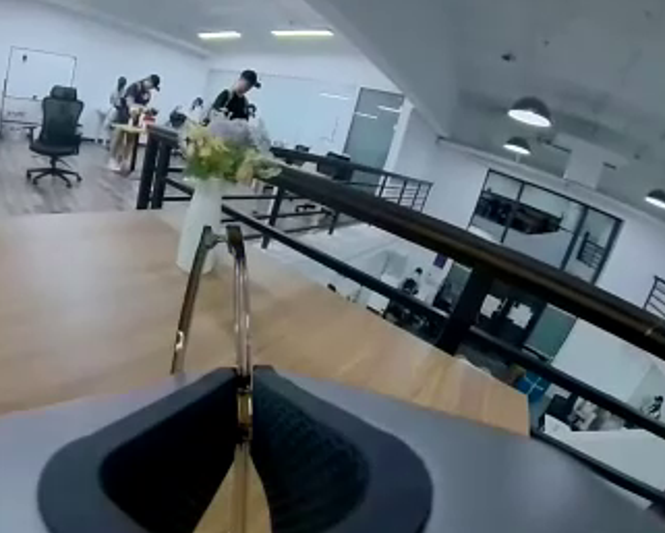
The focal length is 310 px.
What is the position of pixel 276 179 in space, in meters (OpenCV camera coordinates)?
(-0.172, -0.277, 0.961)

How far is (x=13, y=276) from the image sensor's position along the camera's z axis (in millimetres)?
395

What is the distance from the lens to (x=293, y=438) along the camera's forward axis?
88 millimetres

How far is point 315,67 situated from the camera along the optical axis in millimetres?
4758

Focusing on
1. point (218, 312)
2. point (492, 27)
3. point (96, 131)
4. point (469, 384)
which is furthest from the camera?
point (96, 131)

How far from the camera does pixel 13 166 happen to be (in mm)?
2484

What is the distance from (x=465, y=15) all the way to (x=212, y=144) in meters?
3.889

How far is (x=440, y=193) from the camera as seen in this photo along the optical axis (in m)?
6.646

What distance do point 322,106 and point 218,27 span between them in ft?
8.457

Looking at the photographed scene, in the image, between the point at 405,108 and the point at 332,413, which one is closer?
the point at 332,413

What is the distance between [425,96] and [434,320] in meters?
4.540

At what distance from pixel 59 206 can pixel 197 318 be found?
2935mm

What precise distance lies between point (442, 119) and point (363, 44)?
3.457 meters

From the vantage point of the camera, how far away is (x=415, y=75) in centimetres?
369.8

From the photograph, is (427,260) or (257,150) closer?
(257,150)

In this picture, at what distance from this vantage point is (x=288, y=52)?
4902 mm

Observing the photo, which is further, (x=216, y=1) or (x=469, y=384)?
(x=216, y=1)

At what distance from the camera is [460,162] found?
6387mm

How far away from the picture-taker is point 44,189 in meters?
2.355

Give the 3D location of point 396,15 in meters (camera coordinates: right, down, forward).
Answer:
(0.767, -2.368, 2.535)

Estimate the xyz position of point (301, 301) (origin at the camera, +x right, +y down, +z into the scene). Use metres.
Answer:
(-0.072, 0.085, 0.753)

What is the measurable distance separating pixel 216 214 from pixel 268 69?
5684 millimetres

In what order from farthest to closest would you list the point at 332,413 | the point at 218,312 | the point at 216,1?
the point at 216,1, the point at 218,312, the point at 332,413
